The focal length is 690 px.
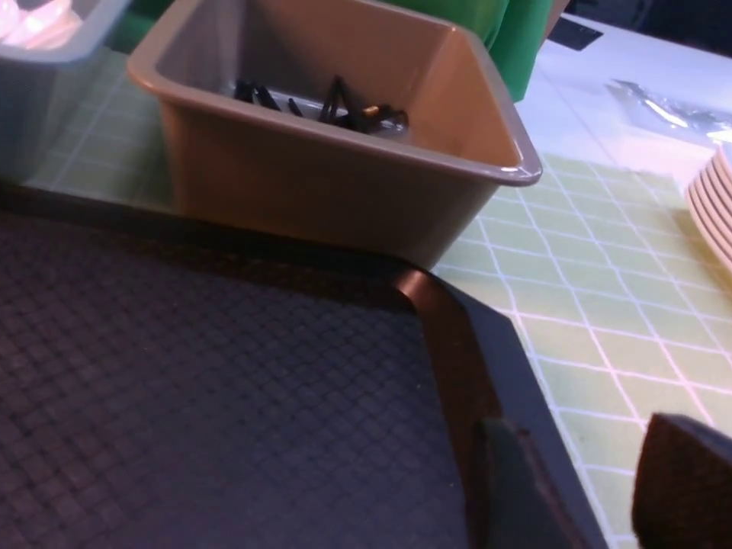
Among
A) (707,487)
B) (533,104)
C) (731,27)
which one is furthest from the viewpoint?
(731,27)

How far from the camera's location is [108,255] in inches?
14.44

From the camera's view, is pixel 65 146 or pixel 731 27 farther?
pixel 731 27

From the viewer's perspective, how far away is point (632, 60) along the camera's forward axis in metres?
1.091

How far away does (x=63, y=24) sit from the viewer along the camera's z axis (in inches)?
19.24

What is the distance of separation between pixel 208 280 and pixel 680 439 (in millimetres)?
301

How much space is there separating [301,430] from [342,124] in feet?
1.090

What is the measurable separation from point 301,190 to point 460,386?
0.459 feet

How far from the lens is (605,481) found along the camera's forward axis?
32.9cm

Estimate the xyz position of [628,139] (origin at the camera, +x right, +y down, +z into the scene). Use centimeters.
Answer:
(28.4, -14.6, 77.0)

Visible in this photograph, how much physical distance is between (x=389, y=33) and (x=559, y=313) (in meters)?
0.290

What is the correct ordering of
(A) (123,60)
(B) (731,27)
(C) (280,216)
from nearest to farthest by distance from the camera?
(C) (280,216) < (A) (123,60) < (B) (731,27)

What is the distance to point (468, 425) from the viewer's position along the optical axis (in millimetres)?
320

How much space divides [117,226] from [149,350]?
97 mm

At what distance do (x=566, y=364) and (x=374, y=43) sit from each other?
1.094 ft

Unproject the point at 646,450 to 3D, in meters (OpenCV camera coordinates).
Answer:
(0.044, 0.028, 0.111)

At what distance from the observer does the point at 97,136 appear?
0.470 meters

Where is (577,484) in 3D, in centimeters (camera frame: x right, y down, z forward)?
(8.6, 8.5, 28.5)

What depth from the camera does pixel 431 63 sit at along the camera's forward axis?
0.601 metres

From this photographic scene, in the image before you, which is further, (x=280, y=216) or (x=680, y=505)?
(x=280, y=216)

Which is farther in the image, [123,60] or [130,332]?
[123,60]

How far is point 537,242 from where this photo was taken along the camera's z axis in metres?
0.519

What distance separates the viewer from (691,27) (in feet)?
4.914
